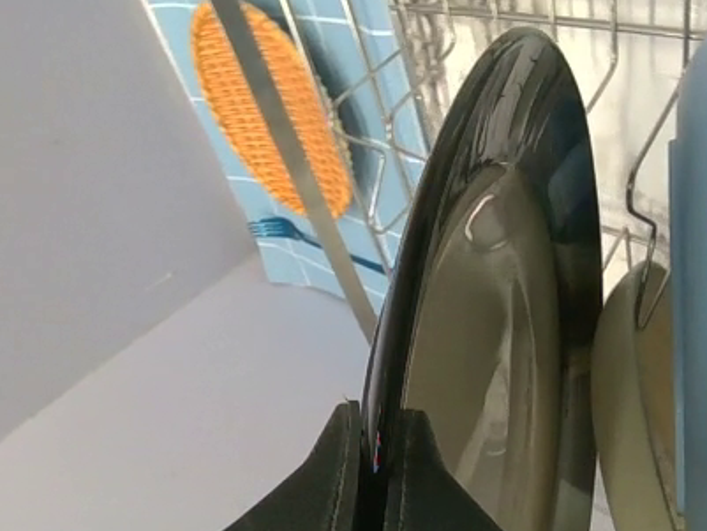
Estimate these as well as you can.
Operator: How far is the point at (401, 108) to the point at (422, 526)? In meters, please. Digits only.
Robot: 0.384
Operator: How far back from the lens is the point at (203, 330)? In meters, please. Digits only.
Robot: 0.732
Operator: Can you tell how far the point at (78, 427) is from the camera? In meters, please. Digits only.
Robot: 0.662
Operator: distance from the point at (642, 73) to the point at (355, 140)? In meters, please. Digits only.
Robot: 0.220
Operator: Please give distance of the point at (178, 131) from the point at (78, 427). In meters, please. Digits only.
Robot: 0.304
